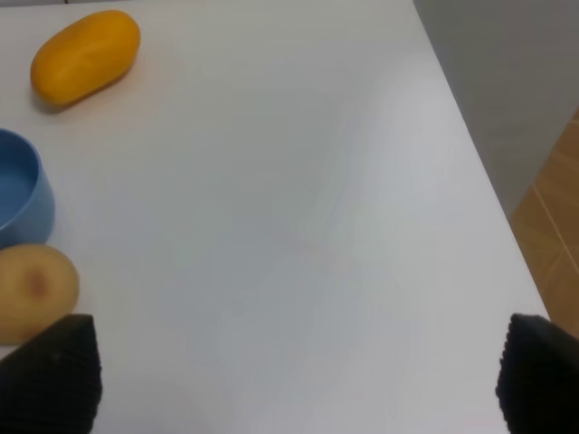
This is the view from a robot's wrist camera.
If I'm looking through this camera, how far away is the potato @ (34, 287)? 35.0 cm
please estimate depth for the surface at (52, 213) 43.3 cm
Does the surface at (157, 22) appear deeper in the image than the surface at (547, 401)? Reply YES or NO. YES
The surface at (53, 24) or the surface at (72, 148), farther from camera? the surface at (53, 24)
In this picture, how far from the camera is the surface at (118, 89)? 56.0 cm
Compute the norm of the vector from the potato @ (34, 287) to the surface at (118, 89). 27.5 cm
Roughly how far is the surface at (18, 62) from the surface at (53, 24) in the actual scene? 7.5 cm
please estimate depth for the surface at (18, 62) 58.4 cm
